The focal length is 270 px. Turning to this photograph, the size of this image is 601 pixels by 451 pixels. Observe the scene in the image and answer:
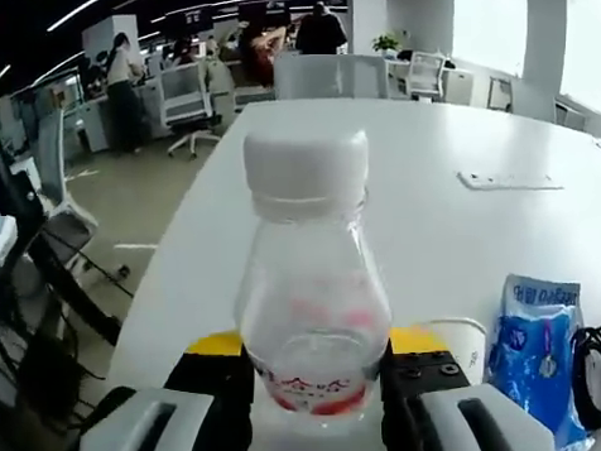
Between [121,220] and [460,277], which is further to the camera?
[121,220]

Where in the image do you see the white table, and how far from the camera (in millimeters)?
[474, 229], 281 millimeters

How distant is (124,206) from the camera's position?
6.025 ft

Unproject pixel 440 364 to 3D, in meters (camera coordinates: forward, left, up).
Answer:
(0.073, -0.047, -0.048)

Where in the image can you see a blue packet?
(537, 356)

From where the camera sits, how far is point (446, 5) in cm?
282.7

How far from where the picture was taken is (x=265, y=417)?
149 mm

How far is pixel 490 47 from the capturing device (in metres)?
2.313

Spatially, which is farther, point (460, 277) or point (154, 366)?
point (460, 277)

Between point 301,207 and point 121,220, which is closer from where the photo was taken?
point 301,207

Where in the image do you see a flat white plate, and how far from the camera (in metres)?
(509, 180), 0.372 metres

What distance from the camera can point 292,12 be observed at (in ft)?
8.063

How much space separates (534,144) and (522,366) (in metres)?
0.732

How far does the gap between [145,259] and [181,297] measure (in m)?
1.389

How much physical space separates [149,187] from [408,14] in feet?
19.109

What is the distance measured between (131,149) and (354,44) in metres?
4.491

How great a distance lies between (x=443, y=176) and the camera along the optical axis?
0.386 metres

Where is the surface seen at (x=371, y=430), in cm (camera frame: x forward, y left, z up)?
(13.5, -4.4, -13.7)

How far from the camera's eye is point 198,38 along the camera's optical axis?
244.0 centimetres

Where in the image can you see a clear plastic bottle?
(311,292)

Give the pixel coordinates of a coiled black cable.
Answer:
(596, 374)

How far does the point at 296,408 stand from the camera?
91mm
